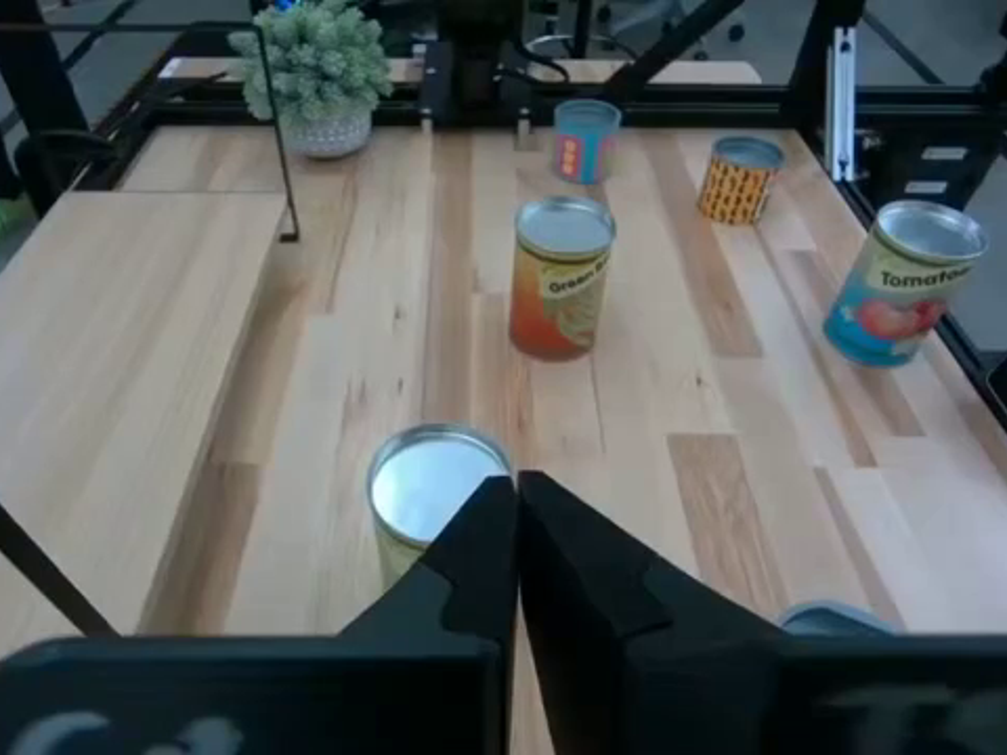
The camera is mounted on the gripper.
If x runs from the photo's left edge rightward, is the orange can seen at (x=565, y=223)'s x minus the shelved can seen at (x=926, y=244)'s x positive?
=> no
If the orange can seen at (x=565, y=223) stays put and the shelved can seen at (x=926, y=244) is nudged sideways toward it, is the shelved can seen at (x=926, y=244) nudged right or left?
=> left
